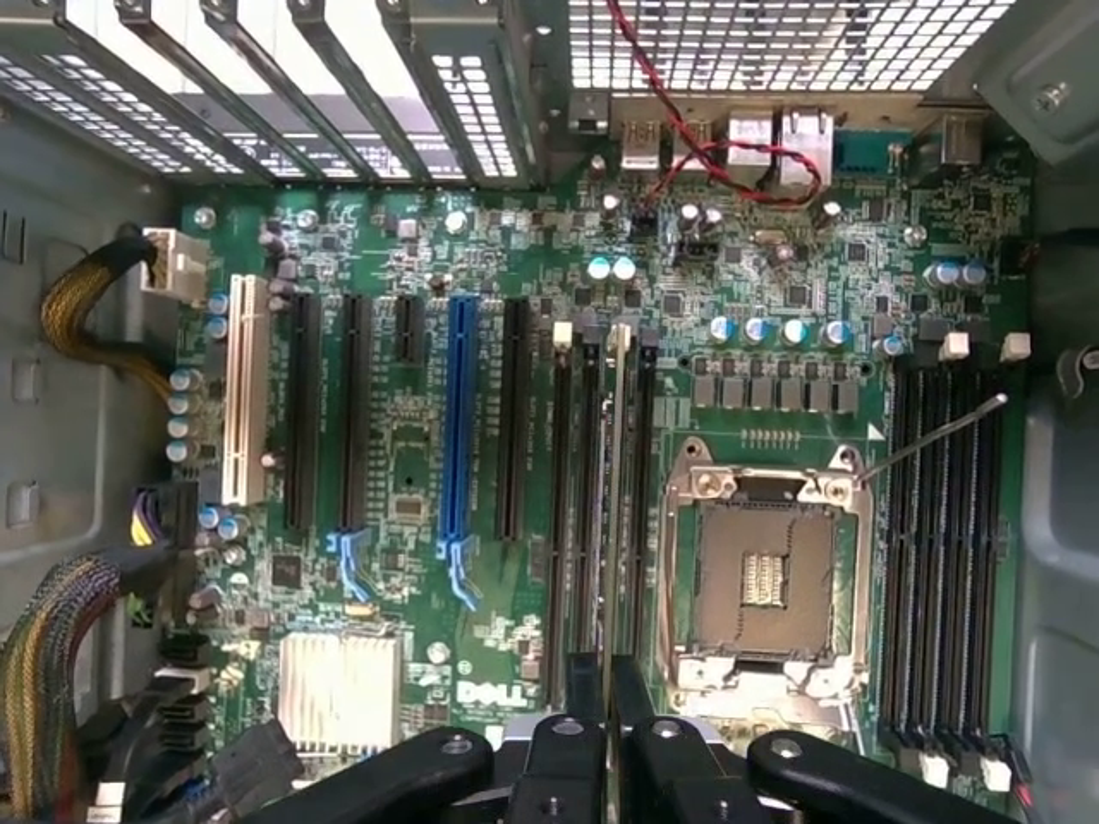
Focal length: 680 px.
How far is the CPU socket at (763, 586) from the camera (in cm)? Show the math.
Actual span ≈ 8.2 cm
Opposite edges: (760, 692), (767, 467)
Span in the image = √((767 - 760)² + (692 - 467)²) = 225 px
Distance = focal length × actual span / span in the image = 680 × 8.2 / 225 = 24.8 cm
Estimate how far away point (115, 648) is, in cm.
25.4
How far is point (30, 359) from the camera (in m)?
0.21
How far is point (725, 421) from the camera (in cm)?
25.3
